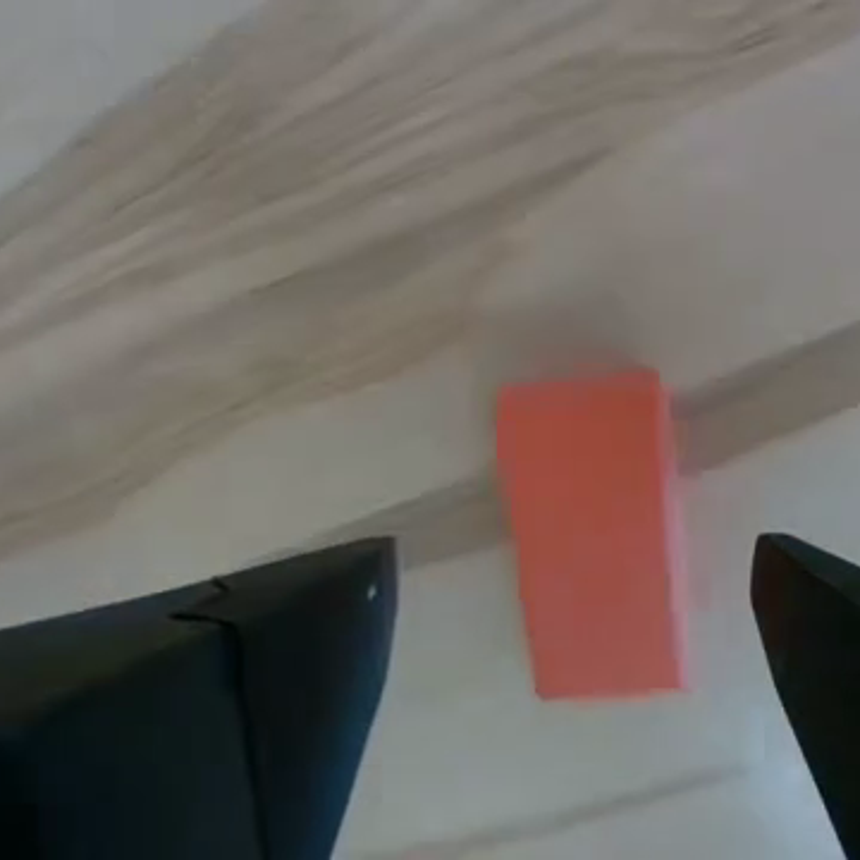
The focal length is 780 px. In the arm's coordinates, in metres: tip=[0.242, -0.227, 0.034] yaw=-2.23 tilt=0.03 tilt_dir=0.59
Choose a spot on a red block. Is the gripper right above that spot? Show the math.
Red block: pixel (591, 531)
Where the gripper would land: (567, 490)
Error right in the image ~ 0.005 m
Error up in the image ~ -0.008 m
Image right, in the arm's axes = (cos(yaw), sin(yaw)) = (cos(-2.23), sin(-2.23)) = (-0.612, -0.790)
Image up, in the arm's axes = (-sin(yaw), cos(yaw)) = (0.790, -0.612)
Move = error right * image right + error up * image up = 0.005 * (-0.612, -0.790) + (-0.008) * (0.790, -0.612) = (-0.009, 0.001) m
New position = tip + move = (0.242, -0.227) + (-0.009, 0.001) = (0.233, -0.226) m
Length of the move = sqrt((-0.009)**2 + 0.001**2) = 0.009 m
Lined up (within 0.02 m)? 0.009 < 0.02, so yes
